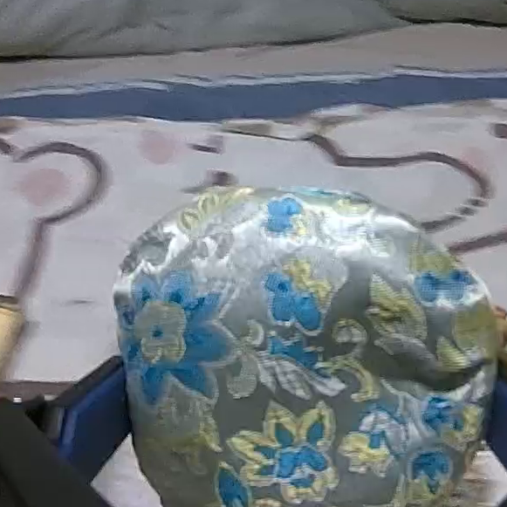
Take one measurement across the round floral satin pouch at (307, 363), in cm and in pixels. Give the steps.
Actual size: about 7.2 cm
Endpoints: (123, 363), (496, 363)
Apparent size = 496 - 123 = 373 px
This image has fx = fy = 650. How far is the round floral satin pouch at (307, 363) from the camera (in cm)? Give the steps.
Distance from the camera = focal length * actual size / apparent size = 650 * 7.2 / 373 = 12.5 cm
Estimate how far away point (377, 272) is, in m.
0.12
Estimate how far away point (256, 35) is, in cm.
71.2
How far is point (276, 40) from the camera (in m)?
0.71
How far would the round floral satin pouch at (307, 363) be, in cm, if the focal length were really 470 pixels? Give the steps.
Distance from the camera = focal length * actual size / apparent size = 470 * 7.2 / 373 = 9.1 cm
